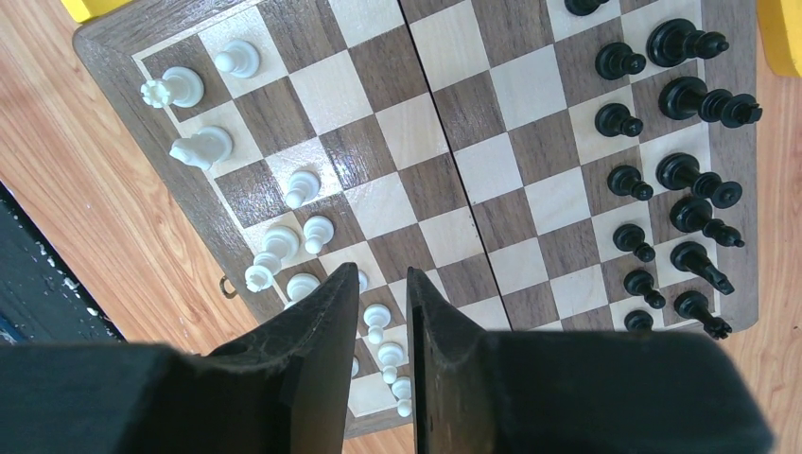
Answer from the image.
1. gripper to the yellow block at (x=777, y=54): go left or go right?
right
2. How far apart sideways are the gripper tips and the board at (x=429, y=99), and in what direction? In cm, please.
2.1 centimetres to the right
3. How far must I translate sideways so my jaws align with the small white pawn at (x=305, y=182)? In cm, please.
4.0 centimetres to the left
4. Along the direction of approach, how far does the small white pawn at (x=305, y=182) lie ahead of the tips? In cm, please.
6.3 centimetres
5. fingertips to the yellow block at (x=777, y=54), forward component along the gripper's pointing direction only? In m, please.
0.111 metres
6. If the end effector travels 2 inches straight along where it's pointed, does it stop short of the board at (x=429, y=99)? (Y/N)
Y
